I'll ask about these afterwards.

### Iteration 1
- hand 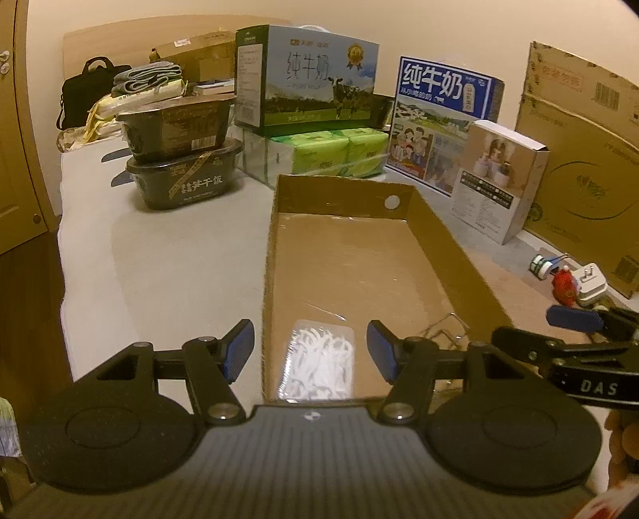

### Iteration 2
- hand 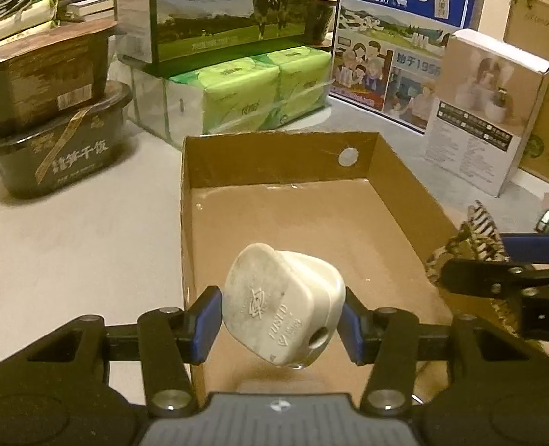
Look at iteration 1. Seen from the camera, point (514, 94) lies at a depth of 32.6 inches.
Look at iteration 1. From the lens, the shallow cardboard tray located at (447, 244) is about 13.3 inches away.

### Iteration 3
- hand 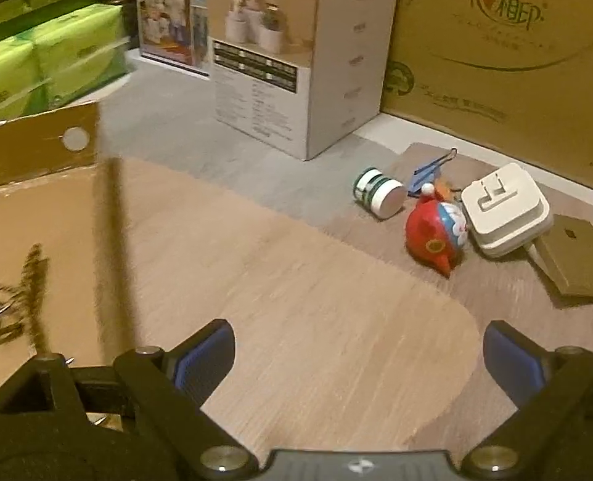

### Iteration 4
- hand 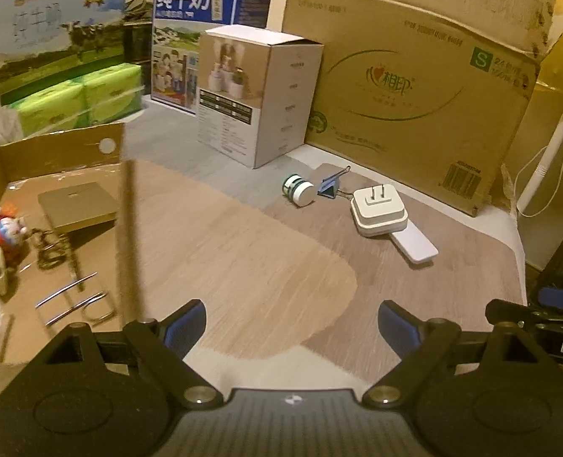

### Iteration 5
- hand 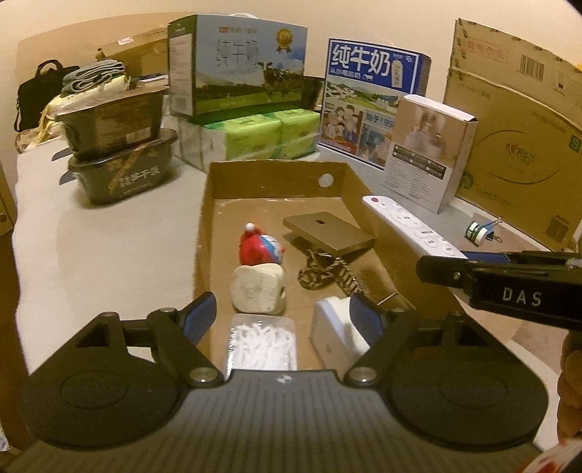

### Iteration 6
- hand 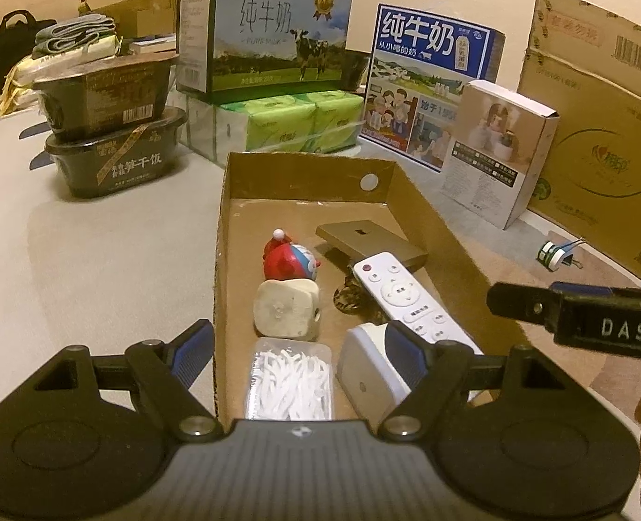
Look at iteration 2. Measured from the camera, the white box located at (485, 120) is 15.2 inches away.
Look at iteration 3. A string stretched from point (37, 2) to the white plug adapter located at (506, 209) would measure 21.9 inches.
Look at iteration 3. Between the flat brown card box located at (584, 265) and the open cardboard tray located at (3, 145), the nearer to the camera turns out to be the flat brown card box.
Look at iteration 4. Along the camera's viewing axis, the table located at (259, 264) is 12.2 inches out.
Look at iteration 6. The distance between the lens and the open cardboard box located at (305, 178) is 16.3 inches.
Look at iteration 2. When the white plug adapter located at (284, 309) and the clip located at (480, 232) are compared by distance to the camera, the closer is the white plug adapter.
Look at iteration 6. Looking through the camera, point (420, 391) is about 3.0 inches away.
